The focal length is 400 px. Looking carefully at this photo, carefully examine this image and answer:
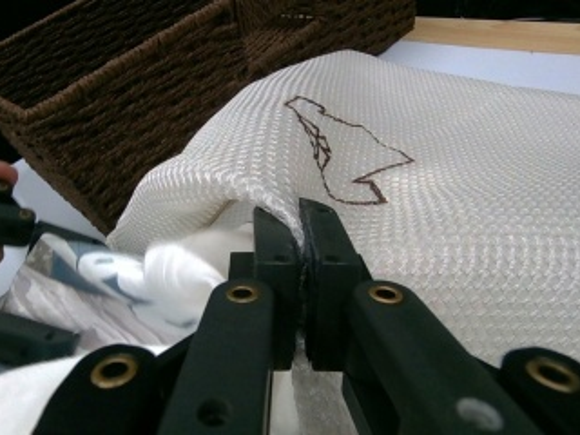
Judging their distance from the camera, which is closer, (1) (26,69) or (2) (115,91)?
(2) (115,91)

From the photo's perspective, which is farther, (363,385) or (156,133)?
(156,133)

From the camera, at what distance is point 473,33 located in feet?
1.291

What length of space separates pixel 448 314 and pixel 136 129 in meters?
0.211

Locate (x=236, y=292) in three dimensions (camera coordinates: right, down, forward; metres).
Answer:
(-0.010, 0.014, 0.073)

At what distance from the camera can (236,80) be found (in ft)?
0.943

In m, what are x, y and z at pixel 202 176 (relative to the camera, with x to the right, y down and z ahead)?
(-0.026, -0.012, 0.114)

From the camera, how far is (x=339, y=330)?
0.079 metres

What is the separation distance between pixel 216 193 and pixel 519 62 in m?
0.327

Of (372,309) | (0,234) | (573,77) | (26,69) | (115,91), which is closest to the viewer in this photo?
(372,309)

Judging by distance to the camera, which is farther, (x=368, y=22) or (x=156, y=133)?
(x=368, y=22)

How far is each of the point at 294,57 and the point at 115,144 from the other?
6.30 inches

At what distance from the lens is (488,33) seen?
0.387 meters

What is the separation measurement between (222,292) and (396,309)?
3.0cm

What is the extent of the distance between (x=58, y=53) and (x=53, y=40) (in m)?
0.014

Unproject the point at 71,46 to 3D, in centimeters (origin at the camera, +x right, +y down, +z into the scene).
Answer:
(-24.6, -19.3, 42.2)

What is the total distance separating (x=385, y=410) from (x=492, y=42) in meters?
0.399

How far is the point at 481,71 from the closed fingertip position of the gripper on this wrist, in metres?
0.305

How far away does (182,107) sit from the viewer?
263mm

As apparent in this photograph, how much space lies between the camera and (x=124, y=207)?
25.7 centimetres

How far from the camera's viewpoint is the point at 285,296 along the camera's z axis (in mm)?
81

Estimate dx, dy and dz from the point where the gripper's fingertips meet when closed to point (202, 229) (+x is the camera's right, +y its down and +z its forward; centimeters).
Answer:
(-2.9, -0.2, 2.1)

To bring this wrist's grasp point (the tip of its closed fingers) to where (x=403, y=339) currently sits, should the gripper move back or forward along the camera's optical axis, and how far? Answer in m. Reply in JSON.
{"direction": "back", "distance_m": 0.053}

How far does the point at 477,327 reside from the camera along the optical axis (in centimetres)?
11.5

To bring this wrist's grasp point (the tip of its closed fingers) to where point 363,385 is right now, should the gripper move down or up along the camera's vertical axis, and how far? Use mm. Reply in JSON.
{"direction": "down", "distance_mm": 23}

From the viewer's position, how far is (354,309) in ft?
0.231

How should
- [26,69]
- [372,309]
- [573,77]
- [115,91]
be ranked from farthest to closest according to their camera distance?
[26,69] → [573,77] → [115,91] → [372,309]
